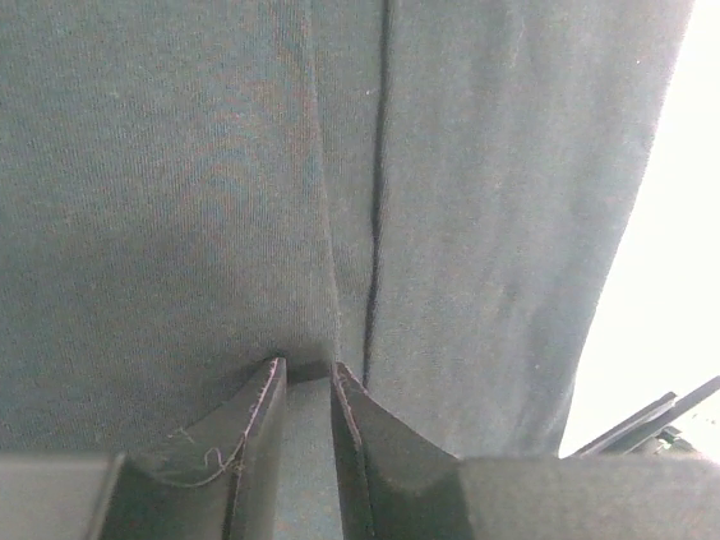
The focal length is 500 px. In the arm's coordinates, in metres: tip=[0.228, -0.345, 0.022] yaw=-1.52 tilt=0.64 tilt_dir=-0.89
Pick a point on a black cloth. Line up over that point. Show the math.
Black cloth: pixel (169, 194)
Going straight down, the gripper lands at: (303, 371)
Offset right in the picture ≈ -0.032 m
Offset up in the picture ≈ 0.057 m
Picture right, in the arm's axes = (cos(yaw), sin(yaw)) = (cos(-1.52), sin(-1.52)) = (0.051, -0.999)
Picture up, in the arm's axes = (-sin(yaw), cos(yaw)) = (0.999, 0.051)
Move = offset right × picture right + offset up × picture up = -0.032 × (0.051, -0.999) + 0.057 × (0.999, 0.051) = (0.055, 0.035) m
Target = tip + move = (0.228, -0.345) + (0.055, 0.035) = (0.283, -0.310) m
Distance to move = √(0.055² + 0.035²) = 0.065 m
Lined up to begin with (within 0.02 m)? 0.065 ≥ 0.02, so no
